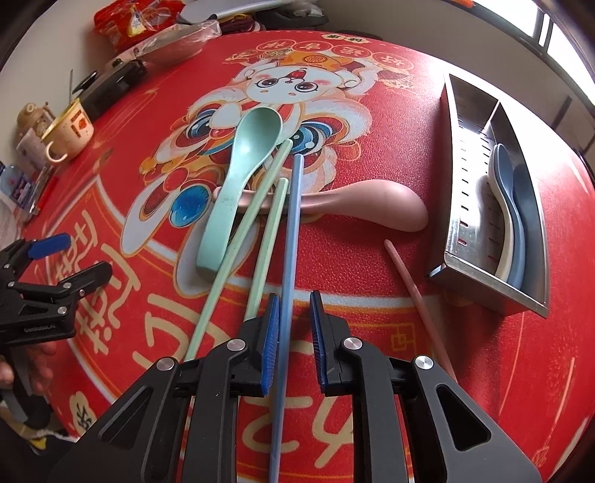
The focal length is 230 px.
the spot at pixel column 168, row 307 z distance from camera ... 13.3 centimeters
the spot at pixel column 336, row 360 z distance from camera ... 7.3 centimeters
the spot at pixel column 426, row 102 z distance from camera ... 20.4 centimeters
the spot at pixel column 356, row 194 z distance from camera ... 13.5 centimeters
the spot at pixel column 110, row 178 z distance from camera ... 19.6 centimeters
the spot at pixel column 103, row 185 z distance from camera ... 19.3 centimeters
